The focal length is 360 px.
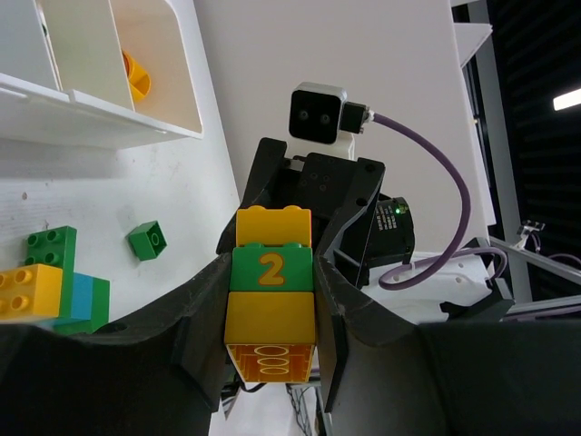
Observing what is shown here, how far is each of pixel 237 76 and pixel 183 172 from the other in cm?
38.4

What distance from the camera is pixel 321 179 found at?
27.4cm

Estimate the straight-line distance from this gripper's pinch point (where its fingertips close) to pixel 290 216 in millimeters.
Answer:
20

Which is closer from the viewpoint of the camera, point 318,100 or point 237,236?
point 237,236

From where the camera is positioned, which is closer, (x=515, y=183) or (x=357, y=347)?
(x=357, y=347)

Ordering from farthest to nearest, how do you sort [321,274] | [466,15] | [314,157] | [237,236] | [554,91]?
[466,15], [554,91], [314,157], [237,236], [321,274]

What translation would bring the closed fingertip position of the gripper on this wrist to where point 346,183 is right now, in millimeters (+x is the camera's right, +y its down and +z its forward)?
(47, -47, 120)

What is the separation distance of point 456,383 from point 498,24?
13.827 feet

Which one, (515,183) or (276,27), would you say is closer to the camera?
(276,27)

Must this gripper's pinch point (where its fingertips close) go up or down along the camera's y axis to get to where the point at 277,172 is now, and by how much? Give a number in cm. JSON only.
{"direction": "up", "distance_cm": 5.4}

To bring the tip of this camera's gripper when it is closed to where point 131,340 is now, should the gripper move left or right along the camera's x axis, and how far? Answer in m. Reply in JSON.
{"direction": "left", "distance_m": 0.021}

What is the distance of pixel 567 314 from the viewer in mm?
935

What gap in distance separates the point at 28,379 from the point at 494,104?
400.2 centimetres

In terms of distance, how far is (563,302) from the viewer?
3.089 ft

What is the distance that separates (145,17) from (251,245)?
0.332 meters

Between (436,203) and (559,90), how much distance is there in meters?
2.896

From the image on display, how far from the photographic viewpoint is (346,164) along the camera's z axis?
27.5 cm

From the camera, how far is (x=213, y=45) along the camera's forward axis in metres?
0.815

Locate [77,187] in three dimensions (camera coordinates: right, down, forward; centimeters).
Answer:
(-18.7, -3.1, 30.6)

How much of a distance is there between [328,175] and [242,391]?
0.453 m

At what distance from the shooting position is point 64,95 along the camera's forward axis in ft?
0.604

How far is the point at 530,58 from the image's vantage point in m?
3.007

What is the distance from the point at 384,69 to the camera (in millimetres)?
774

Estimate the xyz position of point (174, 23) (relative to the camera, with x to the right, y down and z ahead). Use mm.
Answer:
(-122, -207, 365)

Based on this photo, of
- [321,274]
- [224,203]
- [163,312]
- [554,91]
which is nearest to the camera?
[163,312]

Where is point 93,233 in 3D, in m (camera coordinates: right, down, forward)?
(-0.178, 0.010, 0.315)

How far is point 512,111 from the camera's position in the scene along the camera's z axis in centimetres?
332.9
